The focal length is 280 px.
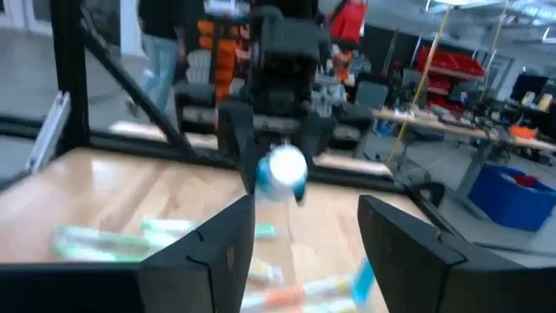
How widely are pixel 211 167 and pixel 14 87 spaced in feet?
12.958

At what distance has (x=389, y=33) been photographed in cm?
456.0

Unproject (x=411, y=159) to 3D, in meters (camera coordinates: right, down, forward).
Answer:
(1.593, 0.021, 3.371)

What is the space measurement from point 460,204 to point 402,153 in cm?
83.3

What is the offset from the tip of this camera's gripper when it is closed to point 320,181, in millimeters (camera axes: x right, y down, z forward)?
(79, 33, 511)

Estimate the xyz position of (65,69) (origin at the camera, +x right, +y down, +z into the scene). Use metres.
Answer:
(-0.381, -0.158, 0.494)

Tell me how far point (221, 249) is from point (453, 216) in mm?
2918

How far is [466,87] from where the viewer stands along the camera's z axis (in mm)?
4573

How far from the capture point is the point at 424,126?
2193 millimetres

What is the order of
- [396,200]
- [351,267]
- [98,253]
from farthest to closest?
[396,200] > [351,267] > [98,253]

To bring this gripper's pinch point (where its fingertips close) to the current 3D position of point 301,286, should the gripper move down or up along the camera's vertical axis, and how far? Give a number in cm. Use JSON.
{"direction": "down", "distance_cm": 14.0}

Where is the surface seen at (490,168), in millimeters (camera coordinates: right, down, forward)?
(1993, 98, 2621)

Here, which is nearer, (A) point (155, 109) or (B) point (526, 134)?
(A) point (155, 109)

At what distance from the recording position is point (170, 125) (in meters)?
0.558

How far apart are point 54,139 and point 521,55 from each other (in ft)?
20.459

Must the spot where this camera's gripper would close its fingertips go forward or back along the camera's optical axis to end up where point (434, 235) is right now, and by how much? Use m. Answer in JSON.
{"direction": "back", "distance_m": 0.039}

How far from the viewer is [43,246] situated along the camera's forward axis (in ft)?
1.062

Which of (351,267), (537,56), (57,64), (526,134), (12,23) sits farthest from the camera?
(537,56)

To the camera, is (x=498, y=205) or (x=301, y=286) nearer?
(x=301, y=286)

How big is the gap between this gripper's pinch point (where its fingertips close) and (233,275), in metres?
0.043

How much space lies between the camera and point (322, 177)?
619 millimetres

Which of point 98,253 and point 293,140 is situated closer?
point 293,140

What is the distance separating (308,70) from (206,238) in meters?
0.204

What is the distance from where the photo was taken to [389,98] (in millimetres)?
2287

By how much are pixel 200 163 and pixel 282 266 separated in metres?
0.302

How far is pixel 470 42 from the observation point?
462.4cm

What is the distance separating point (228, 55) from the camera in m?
2.372
